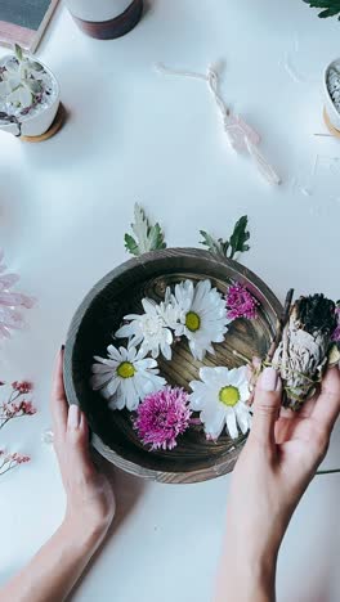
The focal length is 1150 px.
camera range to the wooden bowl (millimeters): 1082
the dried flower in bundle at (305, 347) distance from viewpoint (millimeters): 977
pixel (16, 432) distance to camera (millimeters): 1104
